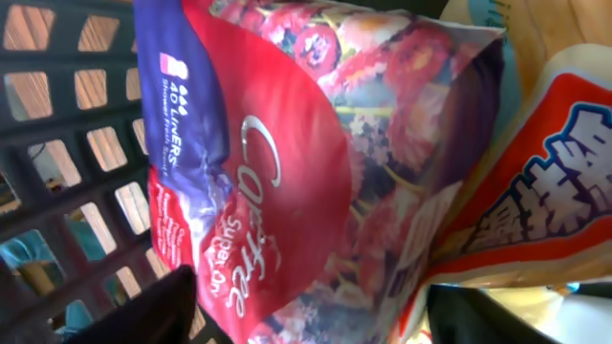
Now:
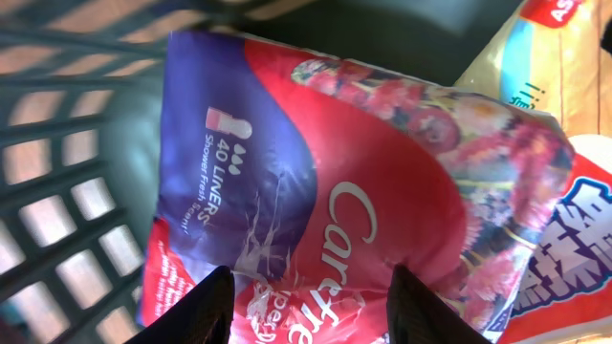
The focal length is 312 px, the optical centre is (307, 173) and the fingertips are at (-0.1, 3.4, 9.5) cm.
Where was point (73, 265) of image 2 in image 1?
[126, 193]
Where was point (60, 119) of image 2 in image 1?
[120, 51]
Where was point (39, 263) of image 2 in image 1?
[94, 186]
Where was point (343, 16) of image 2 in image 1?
out of view
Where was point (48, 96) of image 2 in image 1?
[110, 22]
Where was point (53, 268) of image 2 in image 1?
[108, 192]
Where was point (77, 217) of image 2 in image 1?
[133, 150]
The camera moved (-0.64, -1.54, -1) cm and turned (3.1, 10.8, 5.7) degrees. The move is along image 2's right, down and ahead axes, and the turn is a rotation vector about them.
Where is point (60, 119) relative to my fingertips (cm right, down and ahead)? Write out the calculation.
Same point in image 1: (120, 51)
Lens distortion: small
Without the rotation = (120, 51) rotated by (-3.1, -10.8, -5.7) degrees = (21, 78)
Shift in y = 78 - 119 = -41 px
Pixels from centre = 78 - 173 = -95 px
Depth = (focal length * move down - pixels from centre * move ahead) / shift = (312 * (-1.54) - (-95) * (-1)) / (-41) = (-480.48 - 95) / (-41) = -575.48 / (-41) = 14.0 cm
Right of the camera = (x - centre x) * depth / focal length = (60 - 307) * 14.0 / 312 = -11.1 cm
Down from the camera = (y - centre y) * depth / focal length = (119 - 173) * 14.0 / 312 = -2.4 cm
Offset = (right, down, depth) - fingertips = (-11.1, -2.4, 14.0) - (-0.1, 3.4, 9.5) = (-11.0, -5.8, 4.5) cm
Between the fingers? no
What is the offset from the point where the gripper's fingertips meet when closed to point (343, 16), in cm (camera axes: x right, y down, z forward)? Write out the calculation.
Same point in image 1: out of view, so can't triangulate
Estimated depth ~ 12.9 cm
Right of the camera = (x - centre x) * depth / focal length = (343 - 307) * 12.9 / 312 = 1.5 cm
Down from the camera = (y - centre y) * depth / focal length = (16 - 173) * 12.9 / 312 = -6.5 cm
Offset = (right, down, depth) - fingertips = (1.5, -6.5, 12.9) - (-0.1, 3.4, 9.5) = (1.6, -9.9, 3.4) cm
Between the fingers? no
